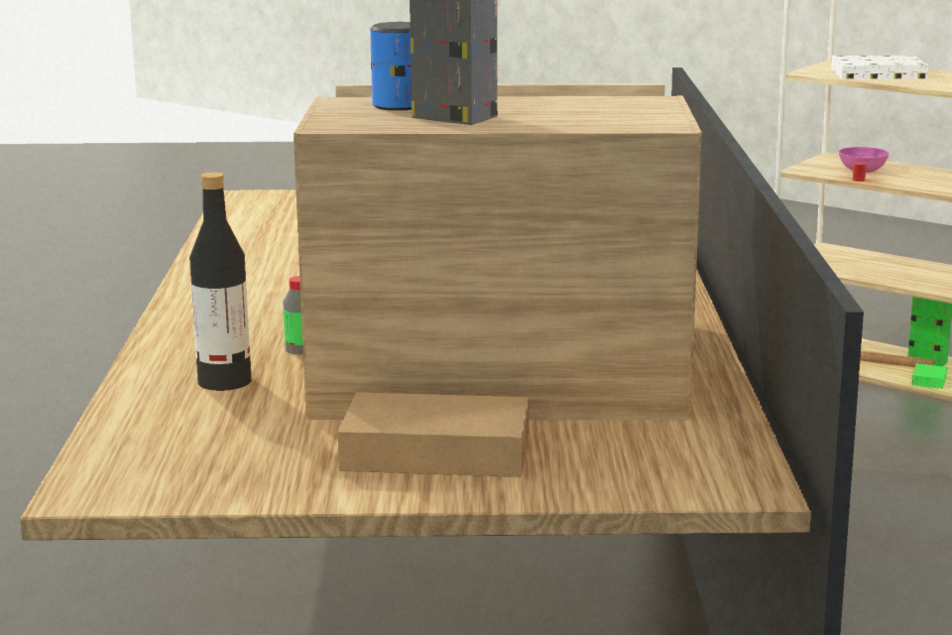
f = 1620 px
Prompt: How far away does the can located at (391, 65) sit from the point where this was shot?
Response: 2.16 m.

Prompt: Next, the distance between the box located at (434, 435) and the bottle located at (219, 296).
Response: 0.43 m.

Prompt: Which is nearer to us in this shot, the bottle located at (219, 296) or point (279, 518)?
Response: Point (279, 518).

